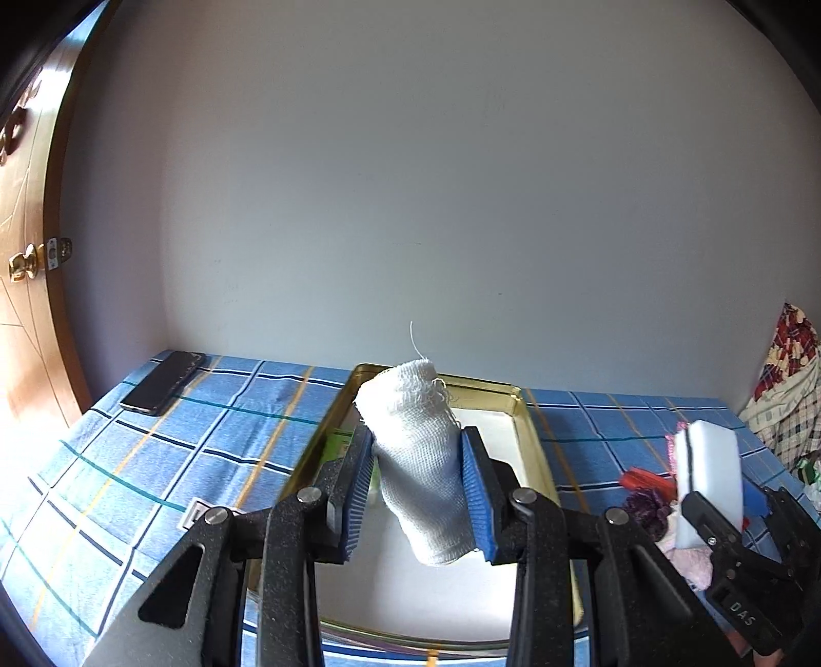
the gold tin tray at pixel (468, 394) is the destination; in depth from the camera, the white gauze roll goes farther
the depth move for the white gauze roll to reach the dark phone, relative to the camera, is farther
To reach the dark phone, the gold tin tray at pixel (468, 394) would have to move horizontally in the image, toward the left.
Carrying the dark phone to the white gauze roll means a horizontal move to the right in the frame.
